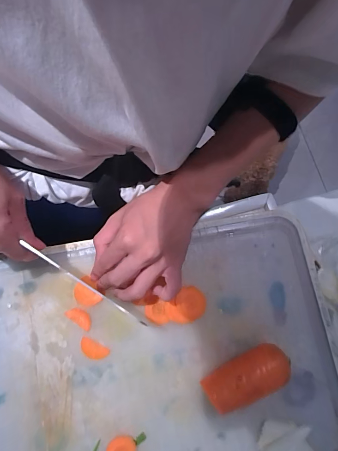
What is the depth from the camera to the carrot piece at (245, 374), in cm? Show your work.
Edge pixels: (208, 399), (288, 357)
Actual size across the line of sight ≈ 9.2 cm
Size in pixels = √((288 − 208)² + (399 − 357)²) = 90 px
Focal length ≈ 310 px
Distance from the camera = focal length × actual size ÷ size in pixels = 310 × 9.2 ÷ 90 = 31.7 cm
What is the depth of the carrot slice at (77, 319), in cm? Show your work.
Edge pixels: (67, 311), (90, 329)
Actual size across the line of sight ≈ 3.2 cm
Size in pixels = √((90 − 67)² + (329 − 311)²) = 29 px
Distance from the camera = focal length × actual size ÷ size in pixels = 310 × 3.2 ÷ 29 = 34.2 cm
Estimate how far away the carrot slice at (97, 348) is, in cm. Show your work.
Edge pixels: (80, 341), (109, 354)
Actual size across the line of sight ≈ 3.3 cm
Size in pixels = √((109 − 80)² + (354 − 341)²) = 32 px
Distance from the camera = focal length × actual size ÷ size in pixels = 310 × 3.3 ÷ 32 = 32.0 cm
